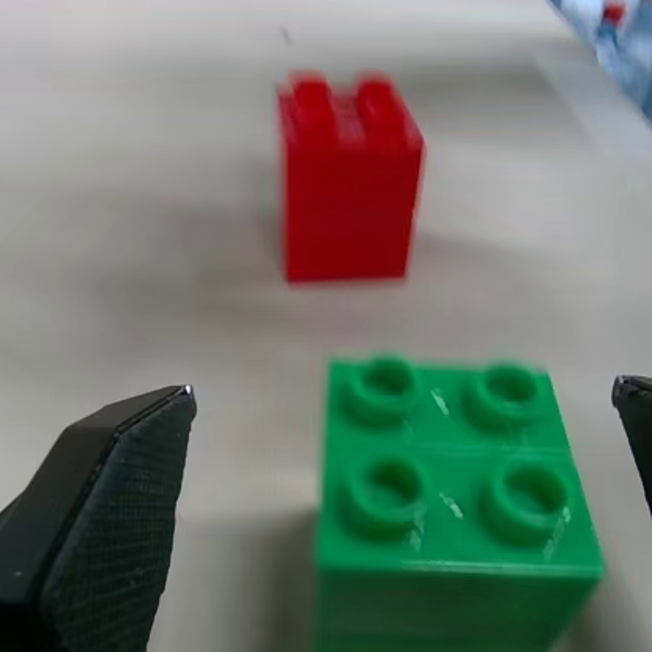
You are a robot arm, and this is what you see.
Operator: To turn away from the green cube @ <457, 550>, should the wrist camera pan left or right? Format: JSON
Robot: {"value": "left"}
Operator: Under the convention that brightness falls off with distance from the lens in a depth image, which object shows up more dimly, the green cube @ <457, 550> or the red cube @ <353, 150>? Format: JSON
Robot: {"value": "the red cube"}
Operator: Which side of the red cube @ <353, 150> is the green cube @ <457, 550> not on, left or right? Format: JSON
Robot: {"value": "left"}
